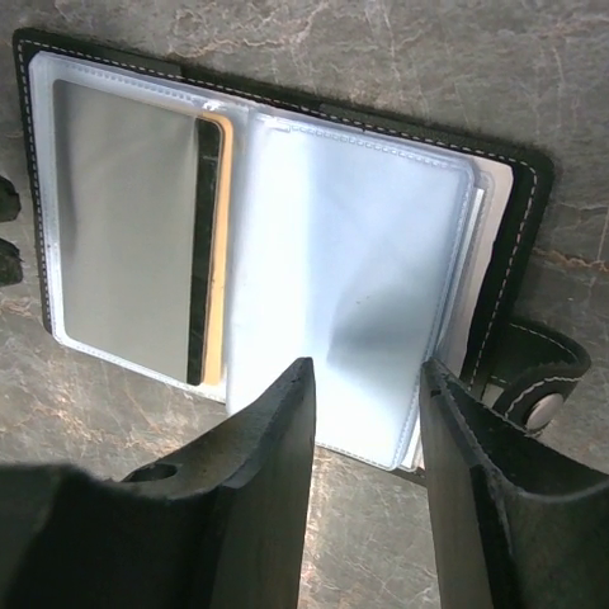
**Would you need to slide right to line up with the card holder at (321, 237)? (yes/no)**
No.

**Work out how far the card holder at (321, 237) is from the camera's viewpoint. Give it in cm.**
14.5

